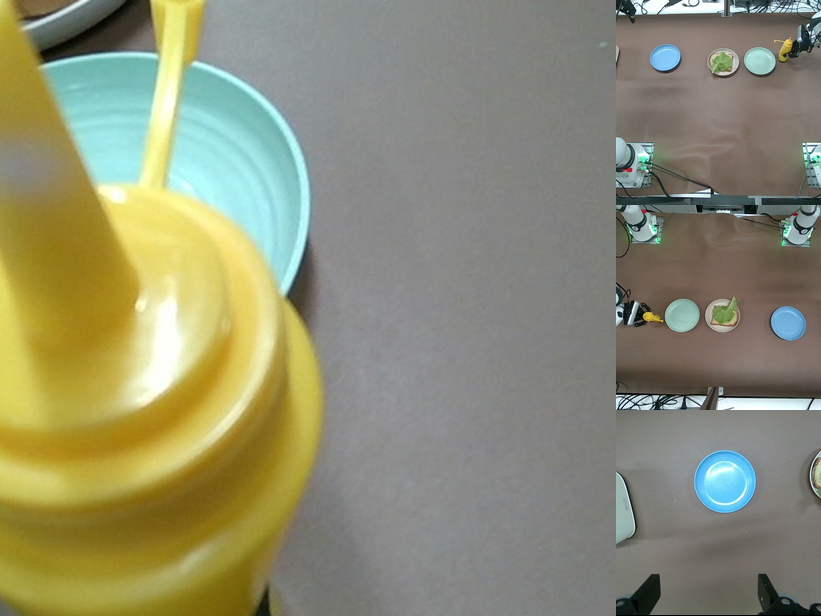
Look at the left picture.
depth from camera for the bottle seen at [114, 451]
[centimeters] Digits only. 5.4
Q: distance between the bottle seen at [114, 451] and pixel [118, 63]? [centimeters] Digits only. 28.0
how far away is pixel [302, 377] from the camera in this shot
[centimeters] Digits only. 6.9
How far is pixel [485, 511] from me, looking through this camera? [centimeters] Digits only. 20.4
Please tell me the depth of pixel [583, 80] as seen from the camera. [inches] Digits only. 11.7
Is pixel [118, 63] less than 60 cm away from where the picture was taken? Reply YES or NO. YES
